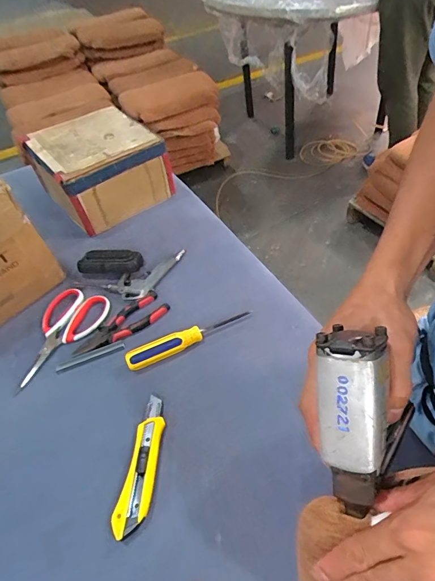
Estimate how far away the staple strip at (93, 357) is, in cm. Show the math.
Opposite edges: (56, 369), (124, 343)
True size parallel to the image plane: about 11.0 cm
Size in the image = sqrt((124 - 56)^2 + (369 - 343)^2) = 73 px
Focal length: about 390 px
Depth = focal length * true size / size in the image = 390 * 11.0 / 73 = 58.8 cm
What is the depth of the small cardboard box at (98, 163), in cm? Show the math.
Opposite edges: (48, 195), (160, 138)
True size parallel to the image plane: about 25.8 cm
Size in the image = sqrt((160 - 48)^2 + (195 - 138)^2) = 126 px
Depth = focal length * true size / size in the image = 390 * 25.8 / 126 = 79.9 cm
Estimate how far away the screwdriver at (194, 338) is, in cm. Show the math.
Opposite edges: (125, 363), (251, 312)
True size parallel to the image plane: about 20.6 cm
Size in the image = sqrt((251 - 125)^2 + (363 - 312)^2) = 136 px
Depth = focal length * true size / size in the image = 390 * 20.6 / 136 = 59.1 cm
